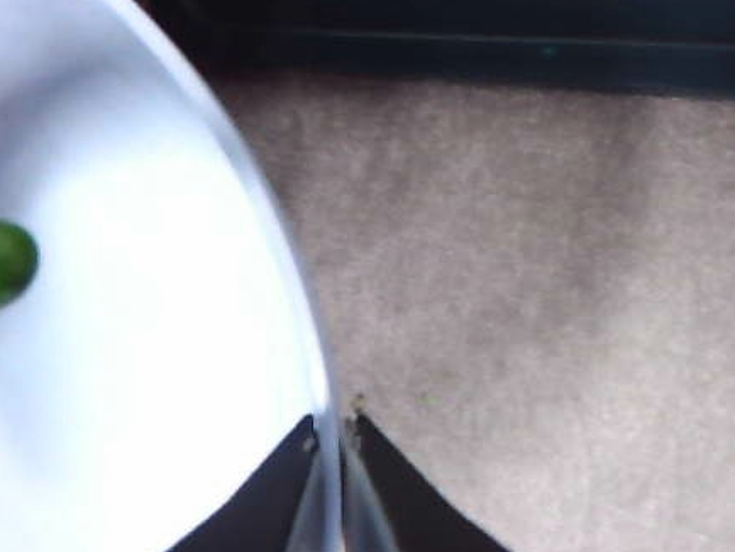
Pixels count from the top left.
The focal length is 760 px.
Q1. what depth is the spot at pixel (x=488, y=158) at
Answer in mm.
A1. 207 millimeters

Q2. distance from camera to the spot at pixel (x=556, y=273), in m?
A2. 0.202 meters

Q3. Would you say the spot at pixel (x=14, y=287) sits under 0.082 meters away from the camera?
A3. nope

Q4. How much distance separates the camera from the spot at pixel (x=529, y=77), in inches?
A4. 7.8 inches

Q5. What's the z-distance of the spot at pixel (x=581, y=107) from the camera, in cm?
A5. 19.6 centimeters

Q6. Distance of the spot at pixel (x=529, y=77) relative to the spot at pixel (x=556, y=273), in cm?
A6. 5.1 centimeters

